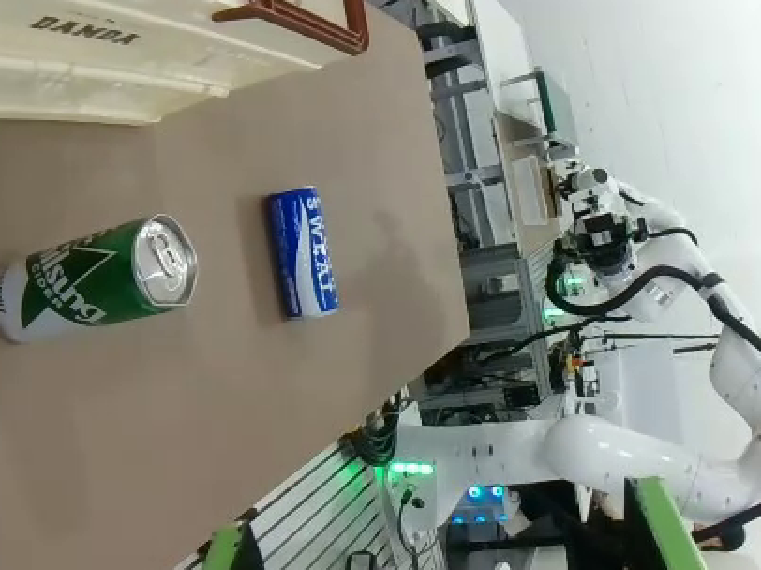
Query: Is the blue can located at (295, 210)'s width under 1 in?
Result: no
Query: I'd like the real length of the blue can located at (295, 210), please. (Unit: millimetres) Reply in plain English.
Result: The maximum extent of the blue can located at (295, 210) is roughly 131 mm.
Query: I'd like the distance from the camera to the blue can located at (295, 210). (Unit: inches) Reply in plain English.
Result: The camera sees the blue can located at (295, 210) at a depth of 26.1 in.
